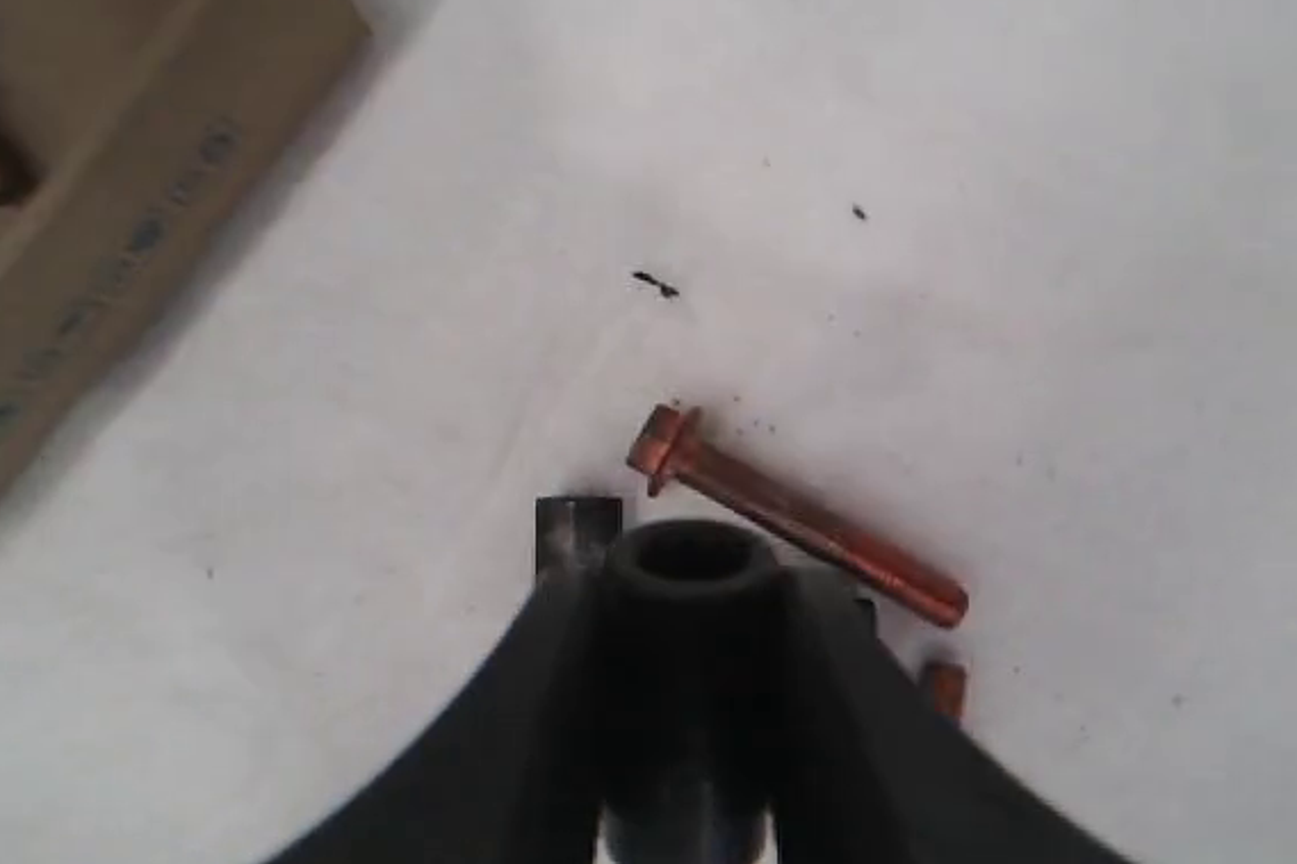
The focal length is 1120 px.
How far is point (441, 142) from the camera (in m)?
0.26
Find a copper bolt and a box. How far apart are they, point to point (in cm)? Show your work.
Copper bolt: at (671, 452), depth ≈ 23.3 cm
Box: at (194, 80), depth ≈ 20.7 cm
Offset across the image ≈ 11.2 cm
Depth offset = 23.3 - 20.7 = 2.6 cm
Distance = √(offset across the image² + depth offset²) = √(11.2² + 2.6²) = 11.5 cm
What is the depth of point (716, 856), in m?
0.11
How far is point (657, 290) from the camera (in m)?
0.25
